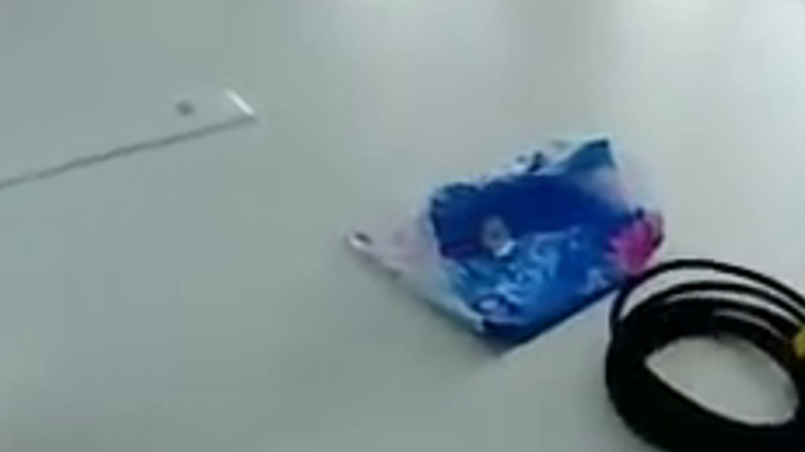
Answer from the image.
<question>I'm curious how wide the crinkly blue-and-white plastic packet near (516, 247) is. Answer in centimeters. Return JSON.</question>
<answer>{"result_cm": 7.4}</answer>
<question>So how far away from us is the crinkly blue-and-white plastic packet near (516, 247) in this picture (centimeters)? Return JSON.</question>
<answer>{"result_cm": 34.8}</answer>
